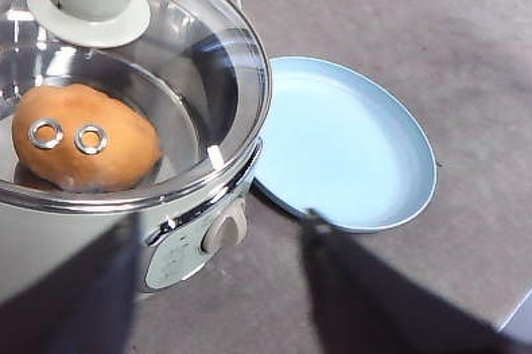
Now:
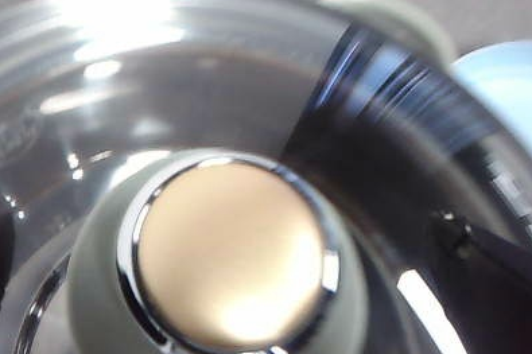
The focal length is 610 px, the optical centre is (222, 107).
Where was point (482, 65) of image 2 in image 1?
[293, 68]
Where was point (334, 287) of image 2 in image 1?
out of view
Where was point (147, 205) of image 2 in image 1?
out of view
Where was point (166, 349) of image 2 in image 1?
out of view
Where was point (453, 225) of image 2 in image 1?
on the gripper
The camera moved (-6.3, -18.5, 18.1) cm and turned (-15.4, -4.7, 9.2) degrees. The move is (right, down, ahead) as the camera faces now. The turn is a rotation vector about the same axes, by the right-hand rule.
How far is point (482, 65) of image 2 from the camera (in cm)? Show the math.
Match in image 1: (293, 68)
Lens distortion: small
With the camera's turn undone = (293, 68) rotated by (15.4, 4.7, -9.2) degrees = (329, -121)
Parallax in y = -121 - 65 = -186 px
Pixels from centre = -121 - 107 = -228 px
Depth = (focal length * move down - pixels from centre * move ahead) / parallax = (610 * (-18.5) - (-228) * 18.1) / (-186) = (-11285 - (-4126.8)) / (-186) = -7158.2 / (-186) = 38.5 cm
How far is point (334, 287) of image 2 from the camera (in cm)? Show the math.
Match in image 1: out of view, so can't triangulate
Depth ≈ 12.7 cm
